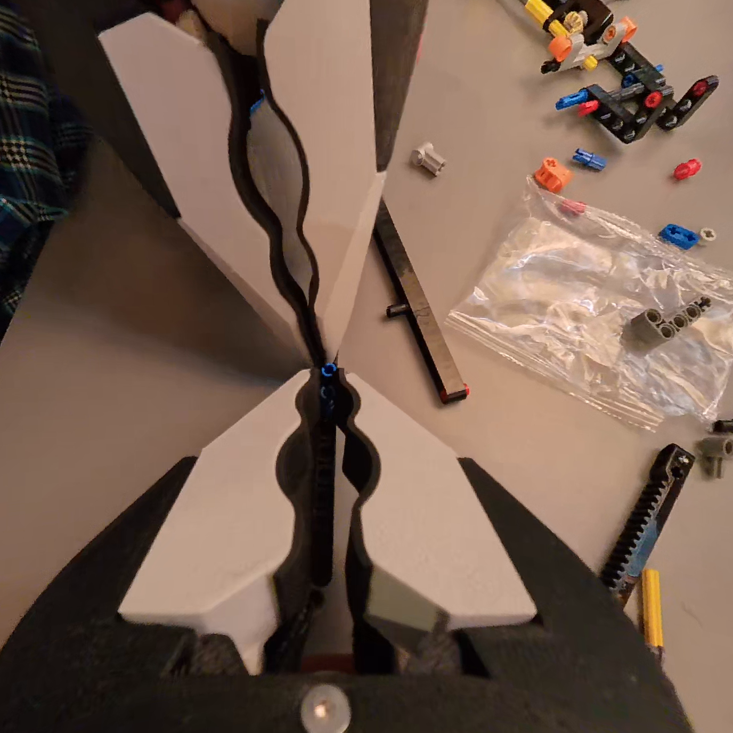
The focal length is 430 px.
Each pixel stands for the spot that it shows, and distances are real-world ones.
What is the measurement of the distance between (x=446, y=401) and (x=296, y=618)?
0.093 meters

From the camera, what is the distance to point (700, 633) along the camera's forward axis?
0.483ft

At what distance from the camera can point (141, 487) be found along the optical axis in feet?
0.457

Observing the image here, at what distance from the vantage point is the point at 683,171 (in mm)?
234

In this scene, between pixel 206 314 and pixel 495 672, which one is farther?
pixel 206 314

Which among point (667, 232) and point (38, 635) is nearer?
point (38, 635)

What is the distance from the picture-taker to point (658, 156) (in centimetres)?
24.5

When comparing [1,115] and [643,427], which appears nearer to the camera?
[1,115]

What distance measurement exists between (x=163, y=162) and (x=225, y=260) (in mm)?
28

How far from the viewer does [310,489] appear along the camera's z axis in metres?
0.148

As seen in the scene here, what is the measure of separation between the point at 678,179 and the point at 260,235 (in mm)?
220

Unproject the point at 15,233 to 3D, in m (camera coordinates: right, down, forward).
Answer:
(-0.120, -0.044, 0.141)

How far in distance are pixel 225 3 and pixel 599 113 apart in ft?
0.653

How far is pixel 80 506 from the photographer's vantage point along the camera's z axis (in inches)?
5.25

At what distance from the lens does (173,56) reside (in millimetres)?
105

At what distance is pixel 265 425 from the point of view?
0.331 feet

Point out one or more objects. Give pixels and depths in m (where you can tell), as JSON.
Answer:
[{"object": "clear bag", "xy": [605, 307]}, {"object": "thin black beam", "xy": [323, 485], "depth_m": 0.147}, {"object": "half-built model", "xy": [594, 42], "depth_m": 0.266}]

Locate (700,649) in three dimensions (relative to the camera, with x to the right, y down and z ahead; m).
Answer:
(0.112, 0.097, 0.145)
